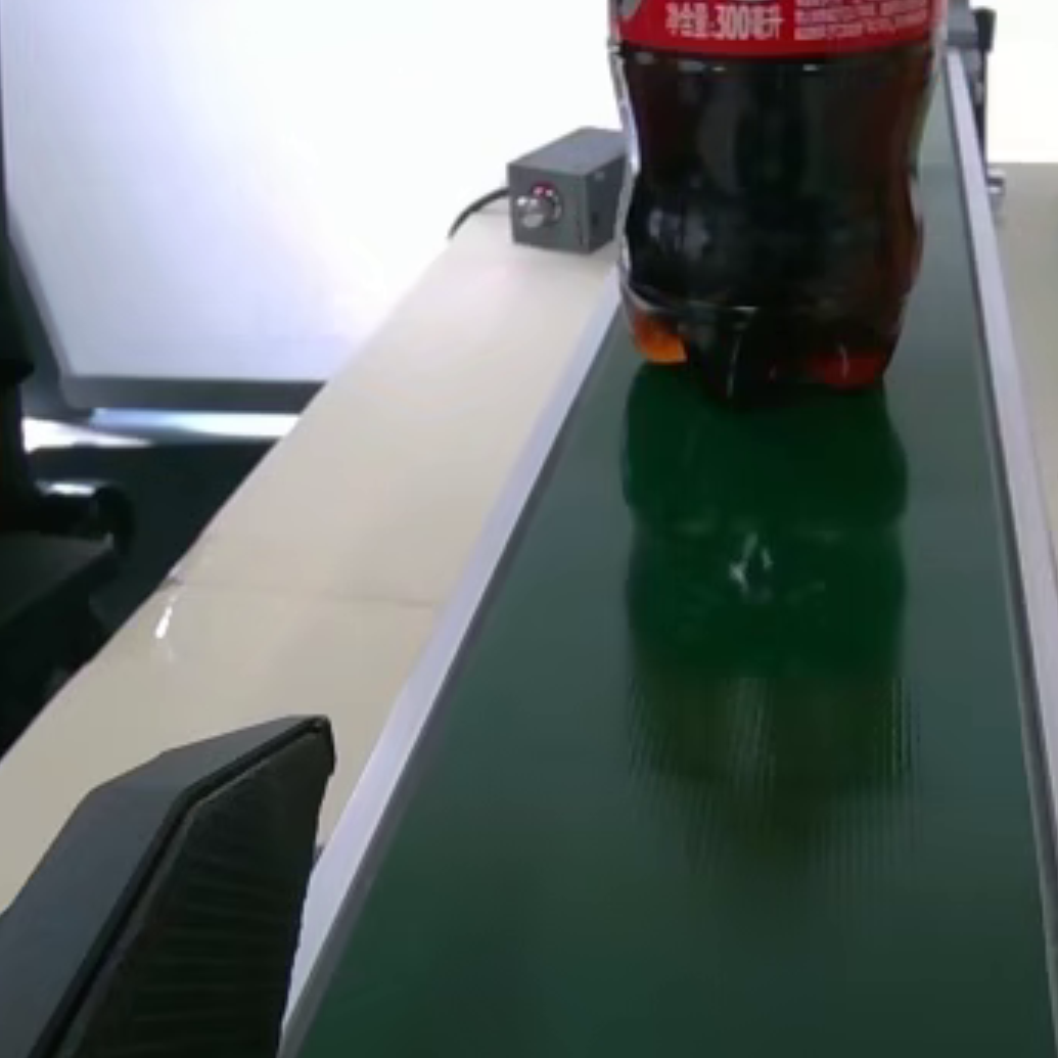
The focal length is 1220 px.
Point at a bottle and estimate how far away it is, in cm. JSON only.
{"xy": [765, 151], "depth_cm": 20.5}
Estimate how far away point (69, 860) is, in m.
0.071
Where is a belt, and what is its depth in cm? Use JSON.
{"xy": [719, 909], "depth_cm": 13.5}
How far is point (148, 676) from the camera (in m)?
0.298
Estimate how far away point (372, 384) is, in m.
0.420
